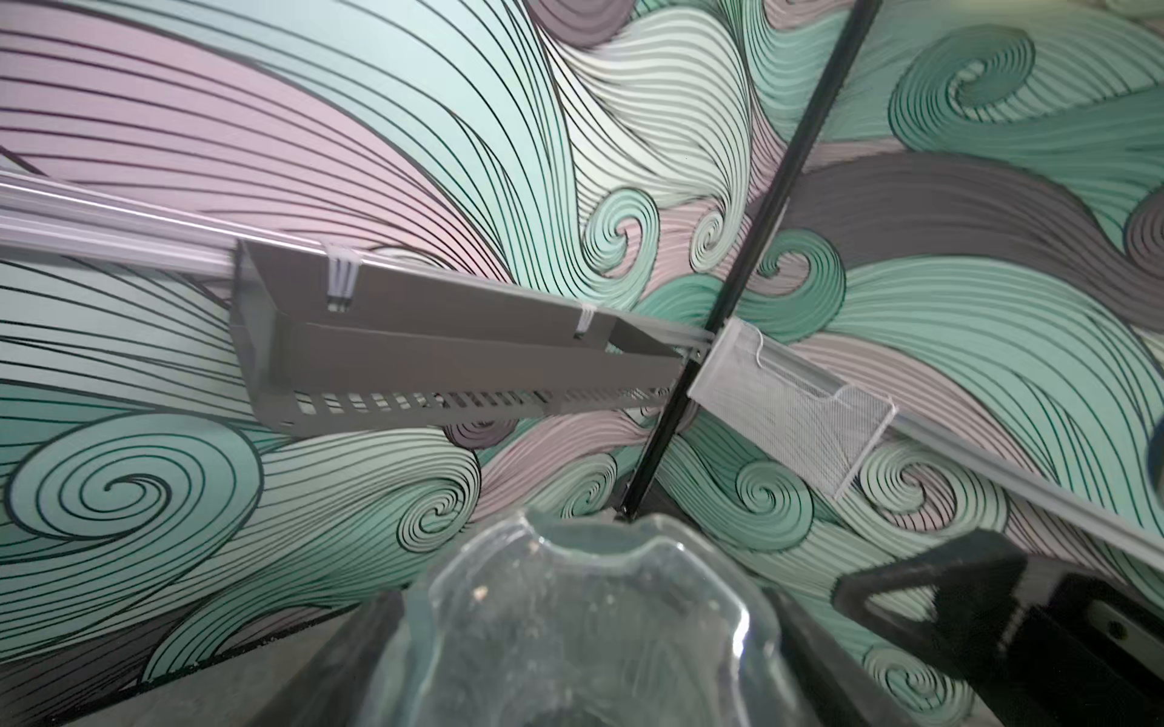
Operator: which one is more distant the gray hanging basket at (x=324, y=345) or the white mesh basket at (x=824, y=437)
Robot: The white mesh basket
